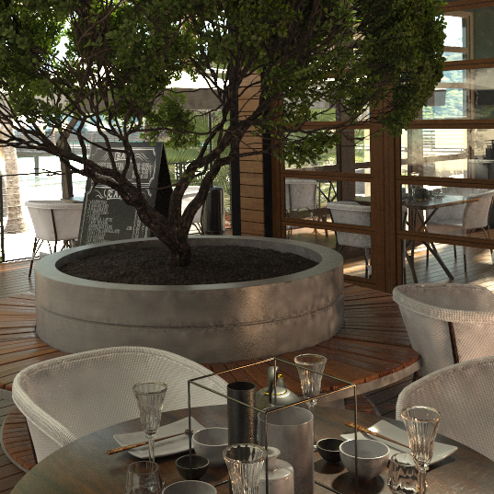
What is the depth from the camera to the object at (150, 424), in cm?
189.1
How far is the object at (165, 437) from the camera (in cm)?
210.8
